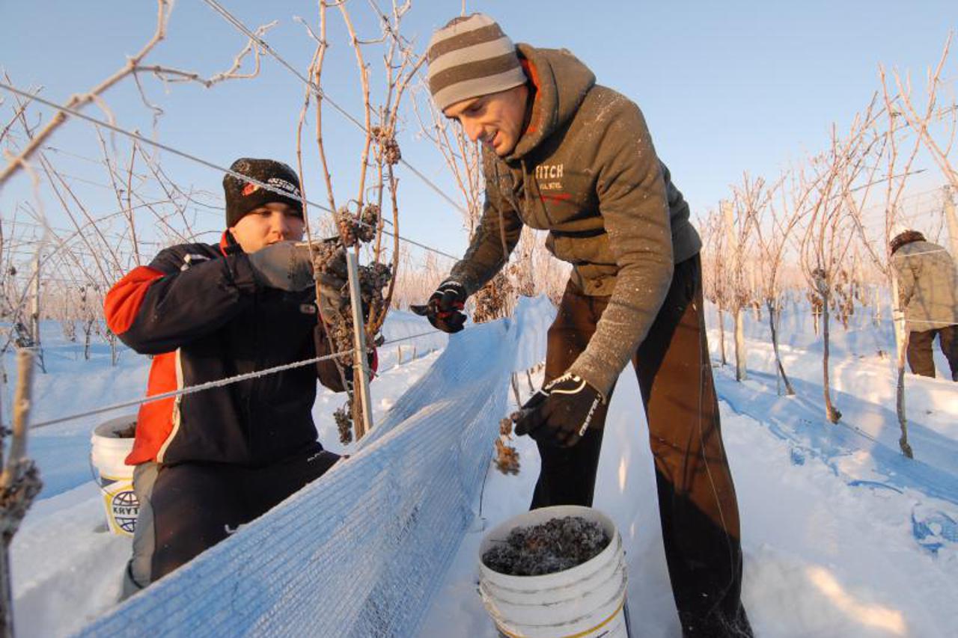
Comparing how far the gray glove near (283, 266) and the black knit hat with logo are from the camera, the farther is the black knit hat with logo.
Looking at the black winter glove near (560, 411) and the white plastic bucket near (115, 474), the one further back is the white plastic bucket.
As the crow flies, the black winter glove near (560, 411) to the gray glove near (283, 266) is 2.5 feet.
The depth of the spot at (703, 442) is 5.2 feet.
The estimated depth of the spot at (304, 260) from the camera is 5.2 feet.
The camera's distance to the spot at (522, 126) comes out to 5.0 feet.
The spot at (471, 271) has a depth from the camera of 6.5 feet.
